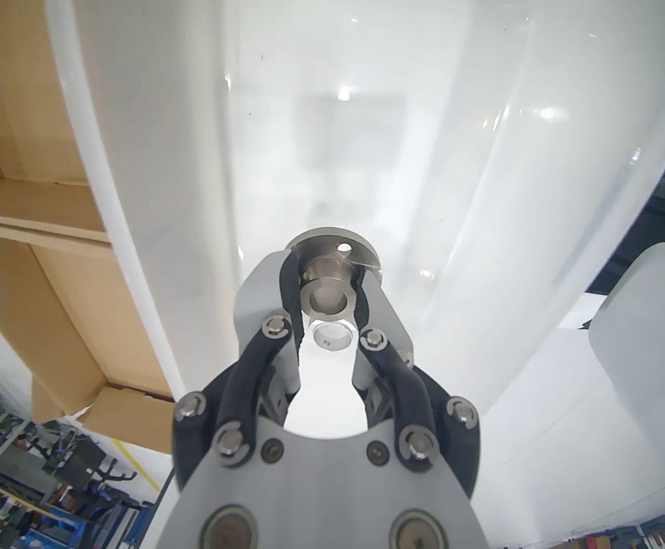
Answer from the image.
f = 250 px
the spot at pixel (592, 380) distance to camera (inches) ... 42.4
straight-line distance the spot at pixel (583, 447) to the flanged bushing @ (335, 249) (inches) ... 93.3
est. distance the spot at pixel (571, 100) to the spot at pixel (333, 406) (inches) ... 13.8
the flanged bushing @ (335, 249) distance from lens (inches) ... 5.0
